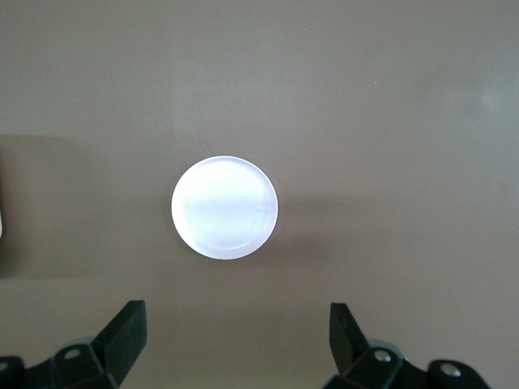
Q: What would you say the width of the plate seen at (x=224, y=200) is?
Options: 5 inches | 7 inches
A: 7 inches
